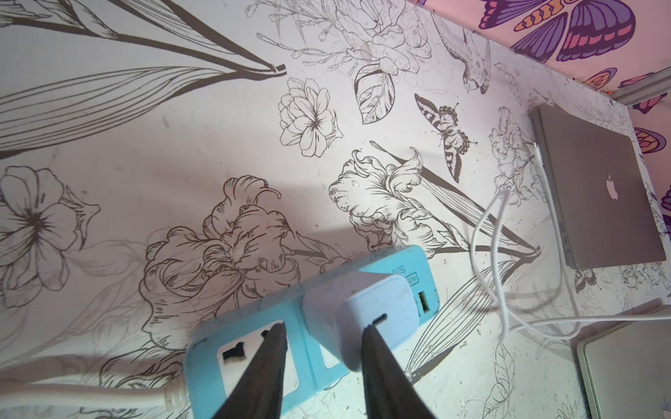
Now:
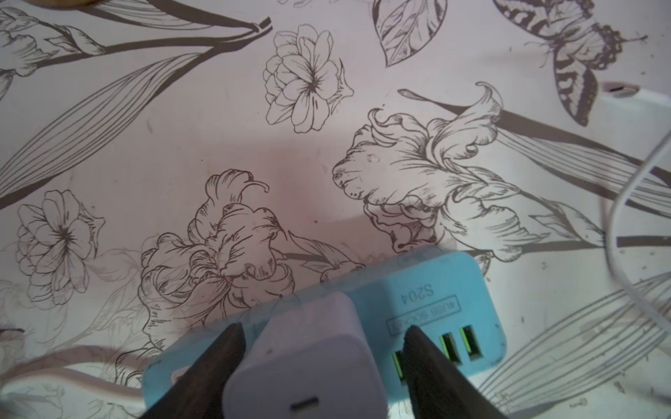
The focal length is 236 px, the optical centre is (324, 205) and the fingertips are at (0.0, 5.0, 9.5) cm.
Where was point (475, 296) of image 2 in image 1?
[425, 273]
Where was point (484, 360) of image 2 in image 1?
[430, 312]
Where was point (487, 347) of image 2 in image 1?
[431, 304]
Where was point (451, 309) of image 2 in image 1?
[414, 281]
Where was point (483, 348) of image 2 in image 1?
[429, 305]
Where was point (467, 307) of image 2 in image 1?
[421, 280]
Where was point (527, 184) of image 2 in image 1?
[435, 212]
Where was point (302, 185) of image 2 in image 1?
[307, 196]
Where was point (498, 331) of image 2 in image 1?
[435, 293]
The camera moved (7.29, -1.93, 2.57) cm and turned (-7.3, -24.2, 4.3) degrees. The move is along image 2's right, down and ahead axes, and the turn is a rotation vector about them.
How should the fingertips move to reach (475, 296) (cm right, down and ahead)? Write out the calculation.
Match in image 1: (425, 273)
Lens distortion: small
Without the rotation = (425, 273) rotated by (7.3, 24.2, -4.3) degrees = (580, 244)
Shift in x = 580 - 475 = 105 px
Pixels from centre = 580 - 324 = 256 px
Depth = (focal length · move right - pixels from centre · move ahead) / shift = (236 · 7.29 - 256 · 2.57) / 105 = (1720.44 - 657.92) / 105 = 1062.52 / 105 = 10.1 cm
Right of the camera ≈ 6.5 cm
Down from the camera ≈ 3.7 cm
From the fingertips = (right, down, depth) - fingertips = (6.5, 3.7, 10.1) - (0.0, 5.0, 9.5) = (6.5, -1.3, 0.6) cm
Between the fingers? no
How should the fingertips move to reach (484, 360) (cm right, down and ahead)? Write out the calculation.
Match in image 1: (430, 312)
Lens distortion: small
Without the rotation = (430, 312) rotated by (7.3, 24.2, -4.3) degrees = (588, 294)
Shift in x = 588 - 484 = 104 px
Pixels from centre = 588 - 324 = 264 px
Depth = (focal length · move right - pixels from centre · move ahead) / shift = (236 · 7.29 - 264 · 2.57) / 104 = (1720.44 - 678.48) / 104 = 1041.96 / 104 = 10.0 cm
Right of the camera ≈ 6.8 cm
Down from the camera ≈ 6.2 cm
From the fingertips = (right, down, depth) - fingertips = (6.8, 6.2, 10.0) - (0.0, 5.0, 9.5) = (6.8, 1.2, 0.5) cm
Between the fingers? no
